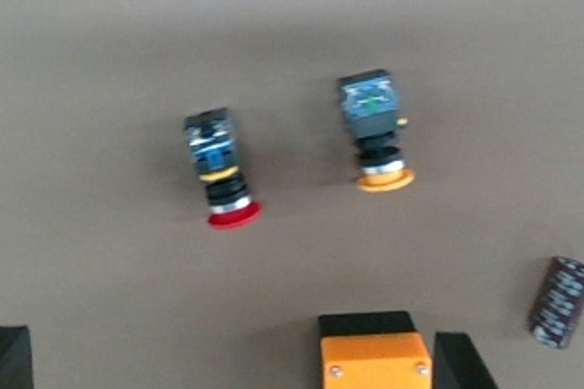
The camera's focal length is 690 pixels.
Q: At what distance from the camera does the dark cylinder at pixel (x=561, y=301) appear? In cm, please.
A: 50
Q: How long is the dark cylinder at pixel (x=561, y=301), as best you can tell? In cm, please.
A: 7
